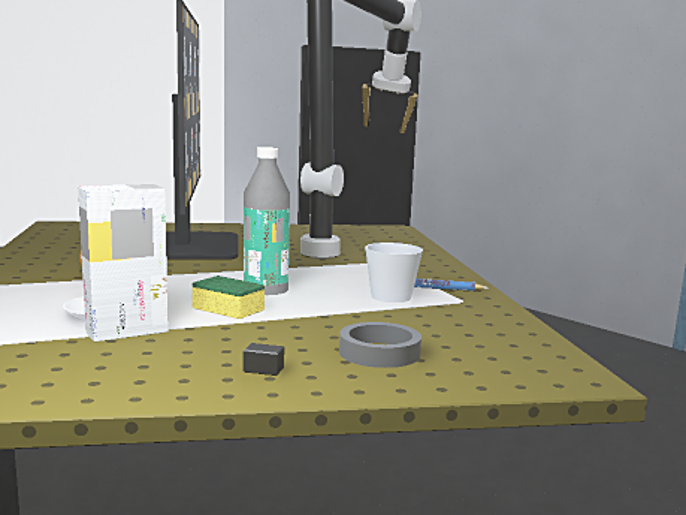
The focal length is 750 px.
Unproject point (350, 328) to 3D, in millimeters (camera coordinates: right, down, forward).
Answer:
(9, 86, 909)

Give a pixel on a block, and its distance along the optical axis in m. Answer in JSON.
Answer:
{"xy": [263, 360], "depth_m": 0.812}

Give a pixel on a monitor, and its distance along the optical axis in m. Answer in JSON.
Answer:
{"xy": [183, 240], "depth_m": 1.415}

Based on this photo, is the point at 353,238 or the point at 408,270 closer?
the point at 408,270

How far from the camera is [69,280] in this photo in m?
1.17

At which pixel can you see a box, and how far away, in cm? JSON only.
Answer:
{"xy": [123, 259], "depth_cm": 89.6}

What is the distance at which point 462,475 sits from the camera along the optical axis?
7.771ft

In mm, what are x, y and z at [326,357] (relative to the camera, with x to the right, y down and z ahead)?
(-19, 116, 878)

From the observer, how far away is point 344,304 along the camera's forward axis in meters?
1.09

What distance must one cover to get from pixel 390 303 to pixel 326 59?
46.2 cm

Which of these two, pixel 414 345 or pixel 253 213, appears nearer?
pixel 414 345

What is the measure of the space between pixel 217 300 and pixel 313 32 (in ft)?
1.74

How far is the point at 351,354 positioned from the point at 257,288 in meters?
0.22

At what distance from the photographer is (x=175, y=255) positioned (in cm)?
133.6

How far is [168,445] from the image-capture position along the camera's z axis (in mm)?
2512

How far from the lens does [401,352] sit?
85.1 cm

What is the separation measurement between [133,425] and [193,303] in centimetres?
35.1

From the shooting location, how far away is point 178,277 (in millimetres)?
1212

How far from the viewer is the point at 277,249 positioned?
3.672ft
